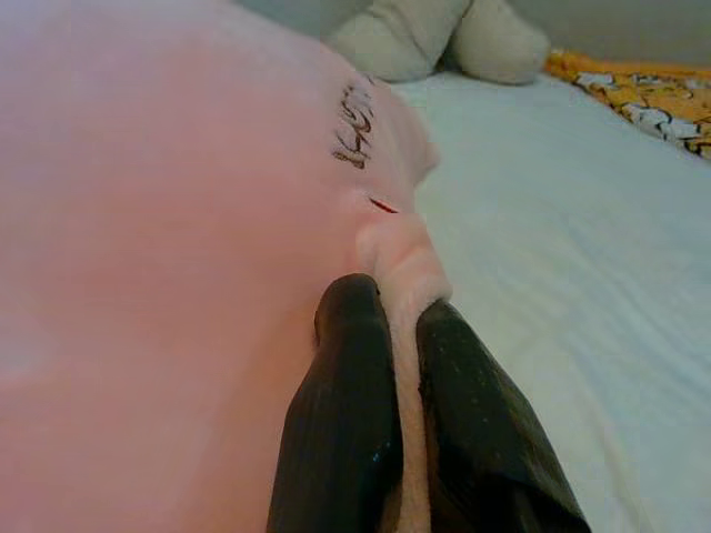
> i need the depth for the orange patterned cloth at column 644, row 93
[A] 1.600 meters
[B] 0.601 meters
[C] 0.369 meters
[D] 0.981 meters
D
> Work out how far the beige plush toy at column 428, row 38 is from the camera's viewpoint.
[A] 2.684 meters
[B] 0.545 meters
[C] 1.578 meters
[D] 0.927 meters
D
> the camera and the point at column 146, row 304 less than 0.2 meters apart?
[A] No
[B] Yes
B
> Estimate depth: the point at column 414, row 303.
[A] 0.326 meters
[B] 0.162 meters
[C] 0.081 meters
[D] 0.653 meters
C
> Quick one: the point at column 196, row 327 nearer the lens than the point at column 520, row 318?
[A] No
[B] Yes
B
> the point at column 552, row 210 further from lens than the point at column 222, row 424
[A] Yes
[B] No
A
